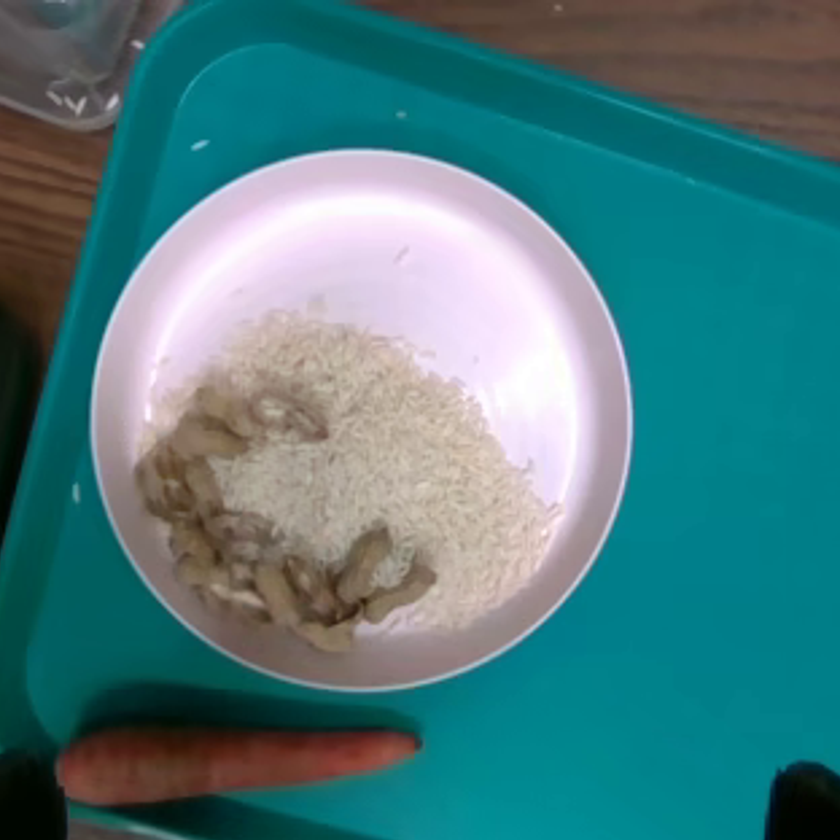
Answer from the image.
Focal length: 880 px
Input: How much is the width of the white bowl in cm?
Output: 18.6 cm
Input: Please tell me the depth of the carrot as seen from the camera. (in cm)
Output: 29.9 cm
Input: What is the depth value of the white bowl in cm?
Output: 30.8 cm
